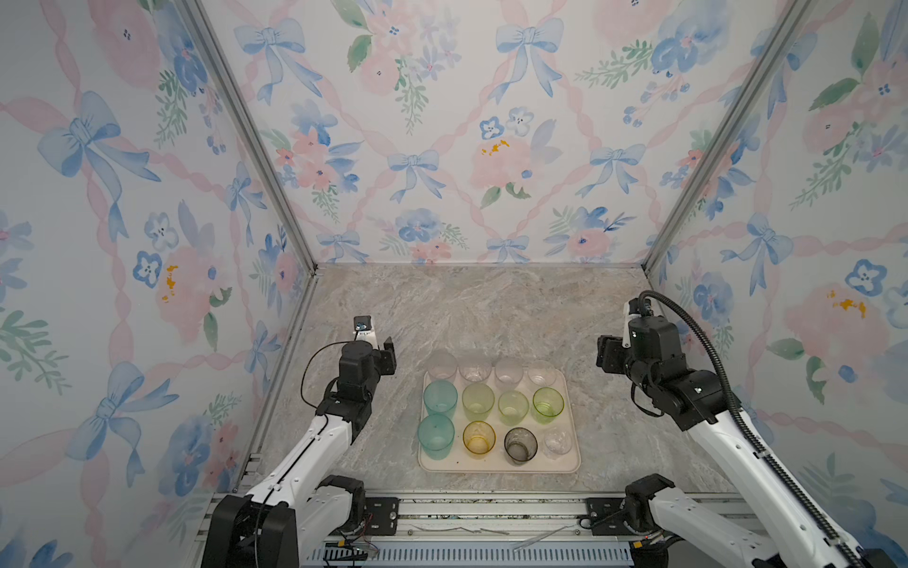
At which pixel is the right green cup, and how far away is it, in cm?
(548, 402), 90.6 cm
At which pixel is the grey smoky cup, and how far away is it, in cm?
(520, 446), 84.5 cm
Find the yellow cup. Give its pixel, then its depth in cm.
(479, 439), 85.7 cm
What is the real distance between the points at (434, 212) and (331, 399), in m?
0.686
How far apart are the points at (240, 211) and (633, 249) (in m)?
1.228
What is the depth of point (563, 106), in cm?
89.0
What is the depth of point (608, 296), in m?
1.171
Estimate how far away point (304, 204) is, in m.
1.092
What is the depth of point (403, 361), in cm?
100.0
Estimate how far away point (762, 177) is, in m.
0.822
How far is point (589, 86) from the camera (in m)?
0.857
